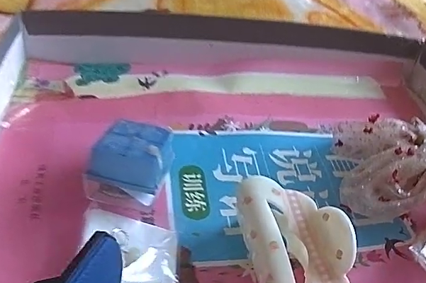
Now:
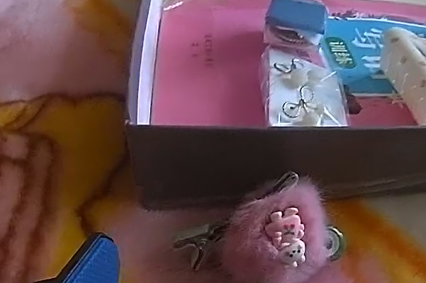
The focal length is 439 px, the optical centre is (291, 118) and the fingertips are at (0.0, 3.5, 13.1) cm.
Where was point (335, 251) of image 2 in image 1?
out of view
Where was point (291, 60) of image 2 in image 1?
[115, 226]
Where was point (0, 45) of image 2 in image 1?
out of view
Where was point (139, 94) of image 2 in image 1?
out of view
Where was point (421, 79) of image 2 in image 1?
[268, 271]
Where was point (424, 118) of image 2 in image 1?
out of view
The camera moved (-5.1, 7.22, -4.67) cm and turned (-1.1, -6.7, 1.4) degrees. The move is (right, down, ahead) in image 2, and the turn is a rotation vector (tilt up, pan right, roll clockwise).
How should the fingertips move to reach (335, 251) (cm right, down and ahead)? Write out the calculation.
In image 1: out of view, so can't triangulate
Depth ~ 14.8 cm
Right of the camera ~ 1.5 cm
Down from the camera ~ 4.7 cm
From the fingertips = (right, down, depth) - fingertips = (1.5, 4.7, 14.8) - (0.0, 3.5, 13.1) = (1.5, 1.2, 1.7) cm
Between the fingers? maybe
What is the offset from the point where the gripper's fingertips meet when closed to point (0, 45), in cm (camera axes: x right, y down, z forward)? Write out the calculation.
In image 1: out of view, so can't triangulate
Depth ~ 22.0 cm
Right of the camera ~ -17.7 cm
Down from the camera ~ -4.4 cm
From the fingertips = (right, down, depth) - fingertips = (-17.7, -4.4, 22.0) - (0.0, 3.5, 13.1) = (-17.7, -7.9, 8.9) cm
Between the fingers? no
